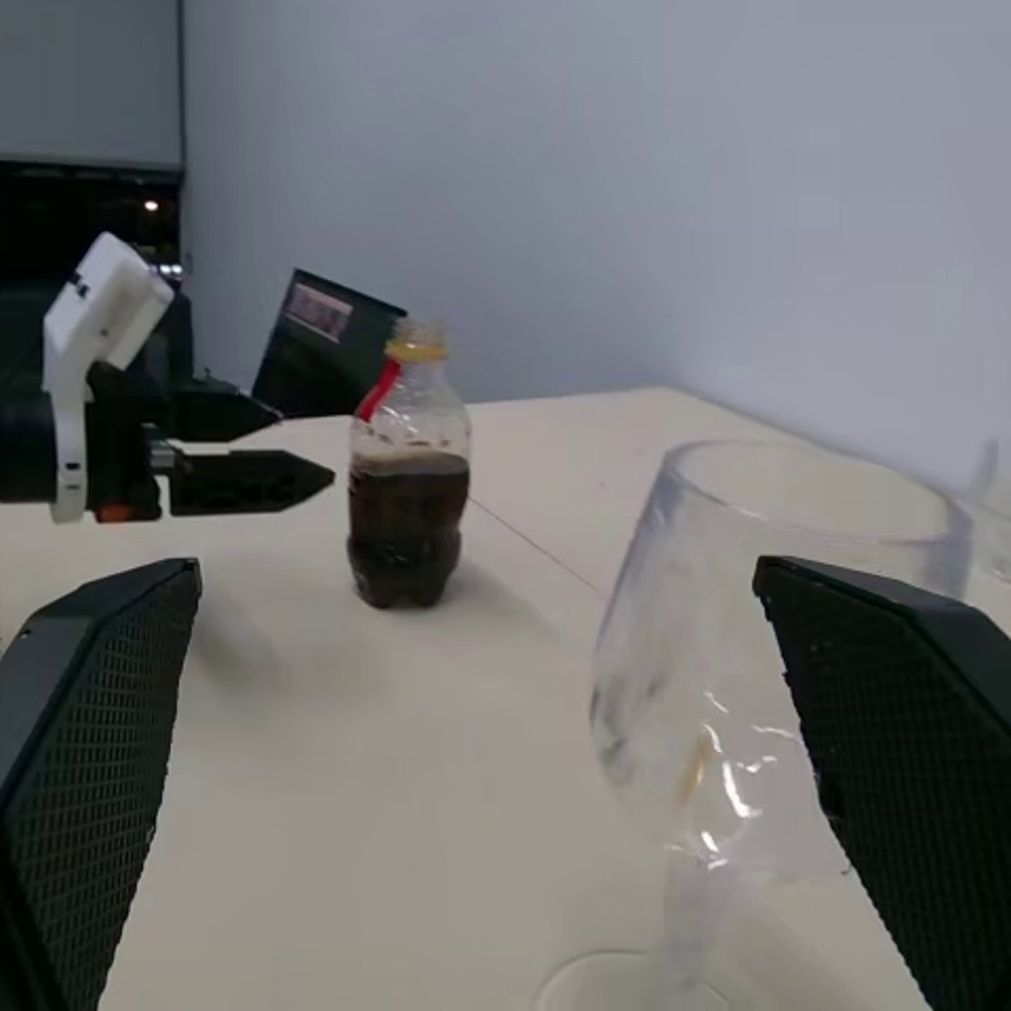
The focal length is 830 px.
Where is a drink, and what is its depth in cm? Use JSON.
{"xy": [409, 500], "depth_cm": 41.4}
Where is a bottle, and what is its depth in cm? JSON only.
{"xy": [409, 430], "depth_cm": 41.0}
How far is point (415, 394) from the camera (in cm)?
40.7
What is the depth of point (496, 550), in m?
0.521
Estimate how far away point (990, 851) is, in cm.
6.4
